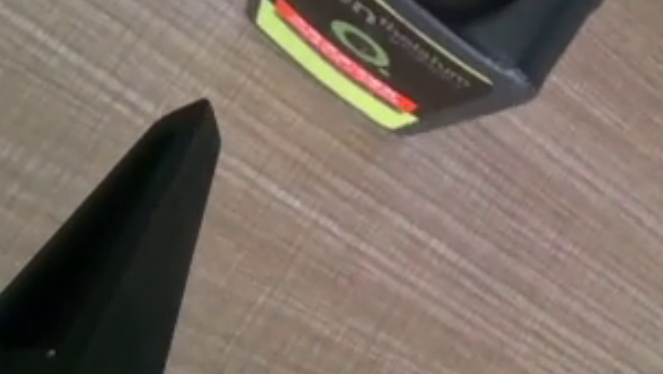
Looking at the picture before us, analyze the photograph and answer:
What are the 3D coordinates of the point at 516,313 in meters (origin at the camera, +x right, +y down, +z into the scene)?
(0.062, 0.042, 0.237)

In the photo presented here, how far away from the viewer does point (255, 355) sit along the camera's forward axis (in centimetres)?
22.3

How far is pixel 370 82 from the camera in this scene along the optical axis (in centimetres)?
18.6

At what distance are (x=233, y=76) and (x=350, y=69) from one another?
0.049 meters

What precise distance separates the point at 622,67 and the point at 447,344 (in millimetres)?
114

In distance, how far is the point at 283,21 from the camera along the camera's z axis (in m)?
0.191

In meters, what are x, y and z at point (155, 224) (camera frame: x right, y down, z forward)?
(-0.022, 0.005, 0.099)

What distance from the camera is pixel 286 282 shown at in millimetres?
225

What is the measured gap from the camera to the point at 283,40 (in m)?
0.208

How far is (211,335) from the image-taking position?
22.1 centimetres

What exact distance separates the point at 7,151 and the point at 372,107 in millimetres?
101

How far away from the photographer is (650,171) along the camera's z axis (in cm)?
24.6

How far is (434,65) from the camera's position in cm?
14.7

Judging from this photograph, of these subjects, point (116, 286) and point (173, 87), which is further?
point (173, 87)

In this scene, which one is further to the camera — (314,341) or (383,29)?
(314,341)

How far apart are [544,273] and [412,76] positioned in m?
0.110

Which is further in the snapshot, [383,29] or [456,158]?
[456,158]

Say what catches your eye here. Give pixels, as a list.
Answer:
- green label (330,71)
